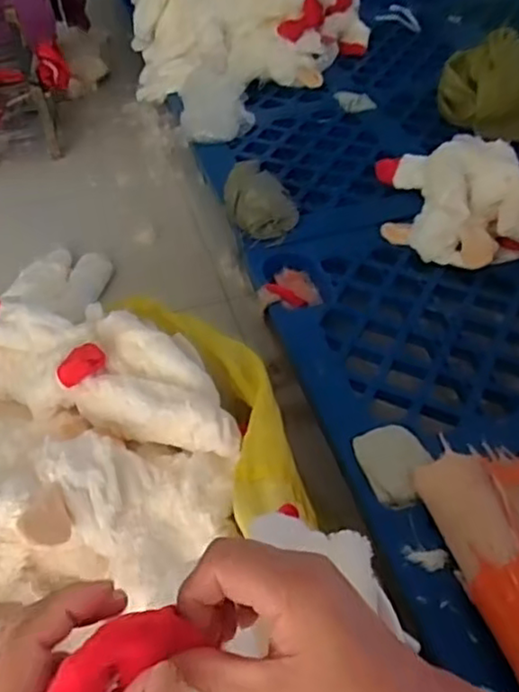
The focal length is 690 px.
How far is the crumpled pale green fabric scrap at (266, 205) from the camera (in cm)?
148.8
